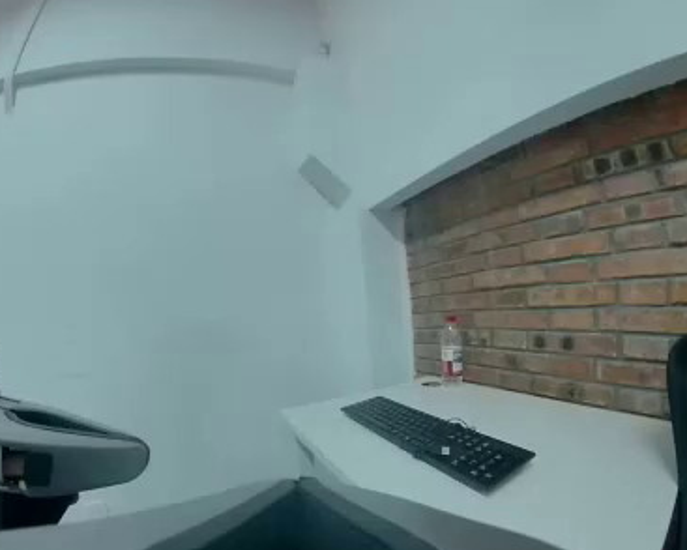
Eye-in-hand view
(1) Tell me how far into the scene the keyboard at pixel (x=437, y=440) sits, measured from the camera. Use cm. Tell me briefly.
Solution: 43.7 centimeters or so.
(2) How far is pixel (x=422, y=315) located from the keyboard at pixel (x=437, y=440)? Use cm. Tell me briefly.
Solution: It's about 67.9 centimeters.
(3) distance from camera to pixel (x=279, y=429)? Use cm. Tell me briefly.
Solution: I'd say 93.8 centimeters.
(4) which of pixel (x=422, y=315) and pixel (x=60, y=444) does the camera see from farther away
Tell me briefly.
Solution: pixel (x=422, y=315)
